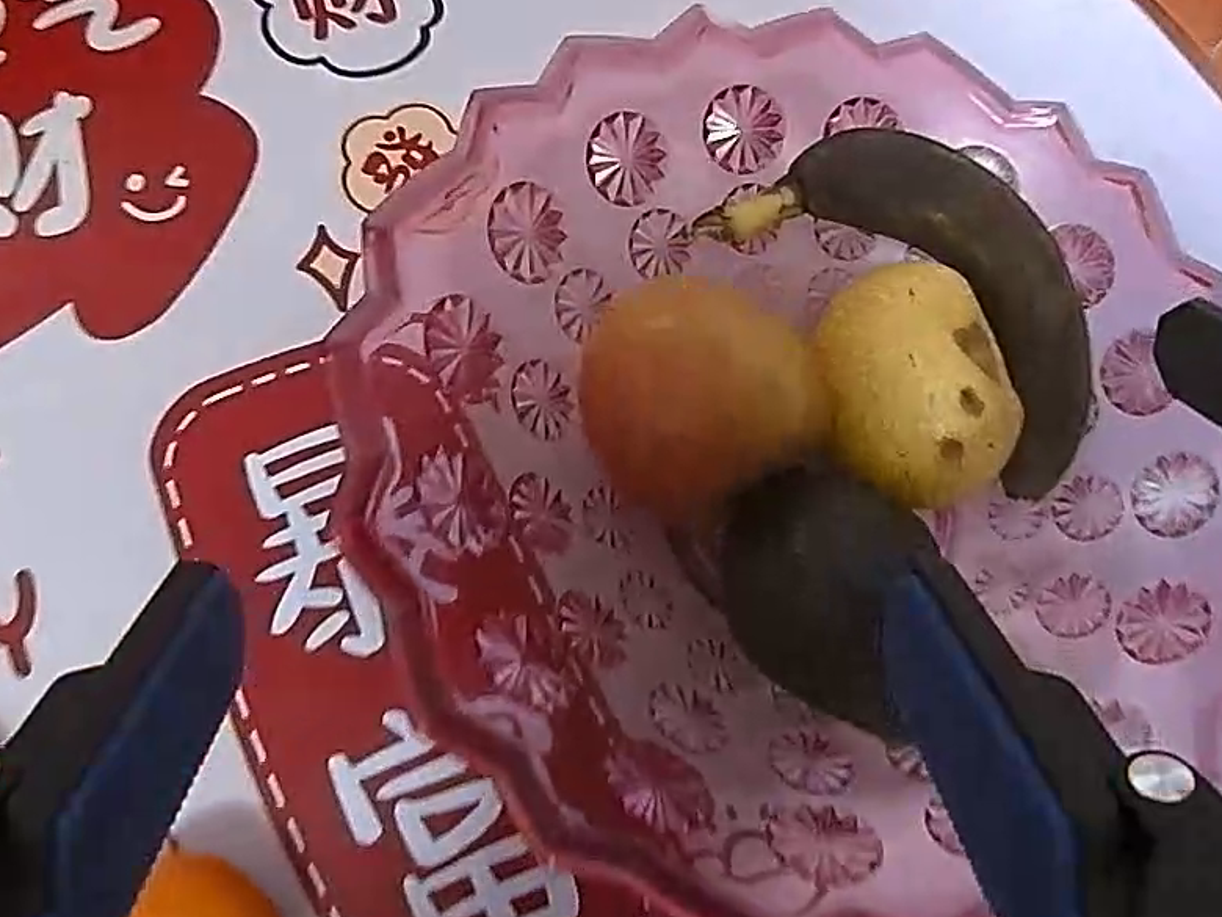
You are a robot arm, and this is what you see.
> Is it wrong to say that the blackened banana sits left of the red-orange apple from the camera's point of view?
yes
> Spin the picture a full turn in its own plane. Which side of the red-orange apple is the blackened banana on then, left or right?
right
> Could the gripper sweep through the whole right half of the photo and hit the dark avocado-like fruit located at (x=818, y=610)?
yes
